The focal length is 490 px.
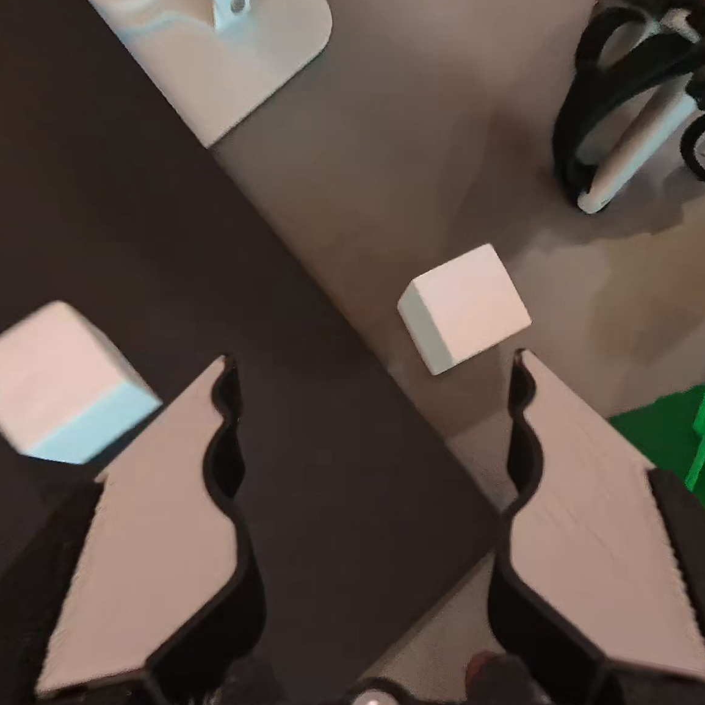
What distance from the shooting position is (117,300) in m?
0.277

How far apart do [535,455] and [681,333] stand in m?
0.286

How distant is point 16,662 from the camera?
0.059 m

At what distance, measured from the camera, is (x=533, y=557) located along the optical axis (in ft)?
0.229

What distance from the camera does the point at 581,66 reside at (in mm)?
297

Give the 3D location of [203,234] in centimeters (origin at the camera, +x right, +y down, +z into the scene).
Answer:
(-8.2, -6.4, 29.2)

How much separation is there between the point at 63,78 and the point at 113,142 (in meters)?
0.044

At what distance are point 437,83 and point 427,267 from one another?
12.3 centimetres

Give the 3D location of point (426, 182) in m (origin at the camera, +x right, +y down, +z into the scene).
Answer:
(0.049, -0.104, 0.321)

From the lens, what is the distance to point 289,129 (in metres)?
0.321

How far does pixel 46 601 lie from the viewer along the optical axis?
0.066 meters

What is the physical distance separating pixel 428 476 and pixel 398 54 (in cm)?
26.9

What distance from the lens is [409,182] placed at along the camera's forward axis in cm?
32.0

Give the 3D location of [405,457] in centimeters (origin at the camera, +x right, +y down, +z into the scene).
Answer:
(3.2, 6.2, 27.4)

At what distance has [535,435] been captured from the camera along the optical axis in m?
0.097

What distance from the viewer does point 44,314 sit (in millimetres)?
222
